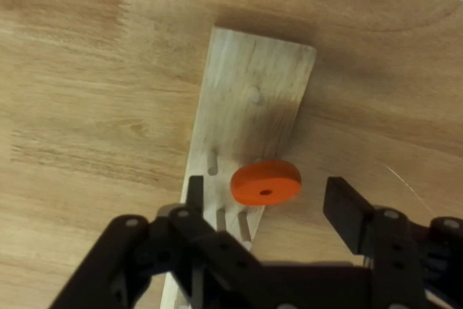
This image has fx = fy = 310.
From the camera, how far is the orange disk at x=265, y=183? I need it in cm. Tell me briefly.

The camera is separated from the orange disk at x=265, y=183 by 16 cm.

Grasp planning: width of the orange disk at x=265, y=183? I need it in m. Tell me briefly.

For the orange disk at x=265, y=183, the width is 0.04 m.

